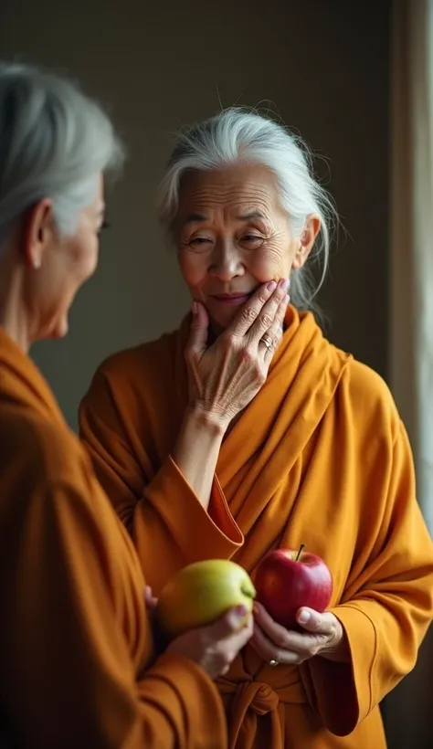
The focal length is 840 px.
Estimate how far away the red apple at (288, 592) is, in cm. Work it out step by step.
Edge pixels: (293, 550), (293, 629)
Actual span ≈ 10.9 cm
Span in the image = 629 − 550 = 79 px
Distance = focal length × actual span ÷ span in the image = 840 × 10.9 ÷ 79 = 115.9 cm
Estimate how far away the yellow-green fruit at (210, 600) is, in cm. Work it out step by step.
Edge pixels: (156, 613), (252, 582)
Actual span ≈ 12.1 cm
Span in the image = √((252 − 156)² + (613 − 582)²) = 101 px
Distance = focal length × actual span ÷ span in the image = 840 × 12.1 ÷ 101 = 100.6 cm
